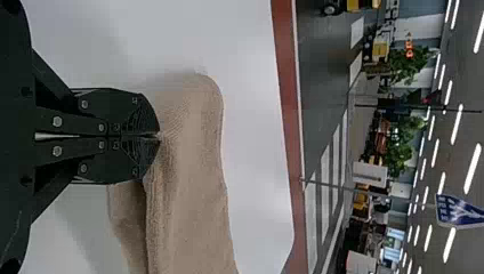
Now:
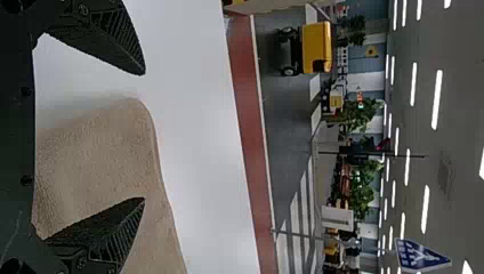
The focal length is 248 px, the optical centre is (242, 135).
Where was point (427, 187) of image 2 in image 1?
[478, 146]
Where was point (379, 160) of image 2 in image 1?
[423, 117]
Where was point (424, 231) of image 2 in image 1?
[466, 191]
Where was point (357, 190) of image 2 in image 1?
[394, 147]
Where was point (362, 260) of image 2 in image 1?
[391, 217]
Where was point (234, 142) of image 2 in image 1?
[266, 37]
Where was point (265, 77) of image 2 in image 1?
[302, 15]
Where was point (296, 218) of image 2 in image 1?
[326, 172]
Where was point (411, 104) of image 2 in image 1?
[474, 50]
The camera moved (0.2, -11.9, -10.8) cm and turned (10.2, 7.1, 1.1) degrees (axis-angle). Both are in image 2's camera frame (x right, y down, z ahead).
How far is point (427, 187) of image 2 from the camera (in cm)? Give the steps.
Same point in image 1: (478, 146)
Lens distortion: small
With the camera's turn undone = (478, 146) rotated by (-10.2, -7.1, -1.1) degrees = (430, 184)
Disparity in x = 430 - 427 = 3 px, too small to triangulate
Estimated depth ≈ 578.9 cm
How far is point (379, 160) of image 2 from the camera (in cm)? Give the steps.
Same point in image 1: (423, 117)
Lens distortion: small
With the camera's turn undone = (423, 117) rotated by (-10.2, -7.1, -1.1) degrees = (380, 158)
Disparity in y = 158 - 160 = -2 px, too small to triangulate
Estimated depth ≈ 1187.3 cm
